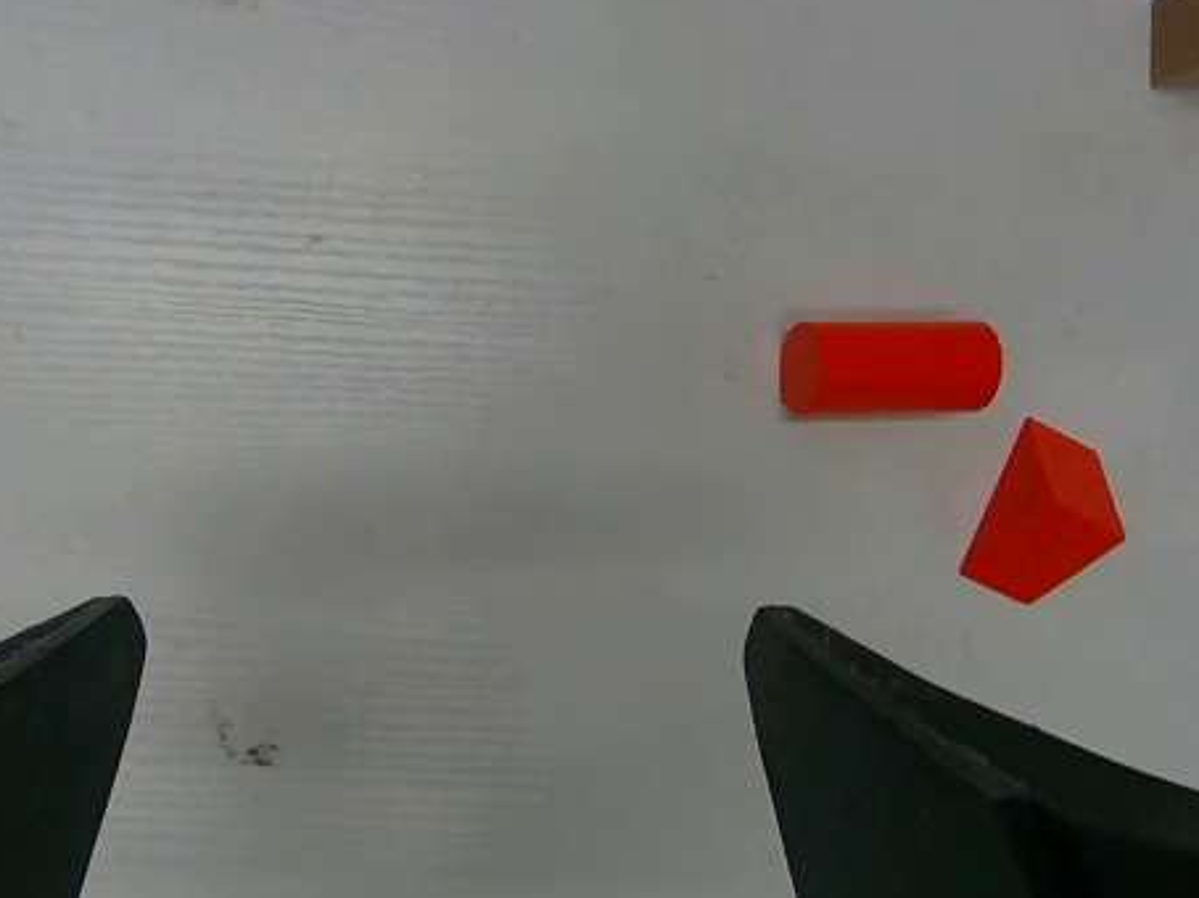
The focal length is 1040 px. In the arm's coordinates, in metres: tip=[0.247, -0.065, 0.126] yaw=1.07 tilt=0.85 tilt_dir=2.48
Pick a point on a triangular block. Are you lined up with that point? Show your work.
Triangular block: at (1036, 516)
Where the gripper would land if lowered straight down: (379, 554)
Error right in the picture ≈ 0.169 m
Error up in the picture ≈ 0.009 m
Picture right, in the arm's axes = (cos(yaw), sin(yaw)) = (cos(1.07), sin(1.07)) = (0.480, 0.877)
Picture up, in the arm's axes = (-sin(yaw), cos(yaw)) = (-0.877, 0.480)
Move = error right × picture right + error up × picture up = 0.169 × (0.480, 0.877) + 0.009 × (-0.877, 0.480) = (0.073, 0.153) m
Goal = tip + move = (0.247, -0.065) + (0.073, 0.153) = (0.320, 0.088) m
Length of the move = √(0.073² + 0.153²) = 0.170 m
Lined up (within 0.02 m)? 0.170 ≥ 0.02, so no
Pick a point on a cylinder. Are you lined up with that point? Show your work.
Cylinder: at (891, 365)
Where the gripper would land if lowered straight down: (379, 554)
Error right in the picture ≈ 0.124 m
Error up in the picture ≈ 0.048 m
Picture right, in the arm's axes = (cos(yaw), sin(yaw)) = (cos(1.07), sin(1.07)) = (0.480, 0.877)
Picture up, in the arm's axes = (-sin(yaw), cos(yaw)) = (-0.877, 0.480)
Move = error right × picture right + error up × picture up = 0.124 × (0.480, 0.877) + 0.048 × (-0.877, 0.480) = (0.017, 0.132) m
Goal = tip + move = (0.247, -0.065) + (0.017, 0.132) = (0.264, 0.067) m
Length of the move = √(0.017² + 0.132²) = 0.133 m
Lined up (within 0.02 m)? 0.133 ≥ 0.02, so no
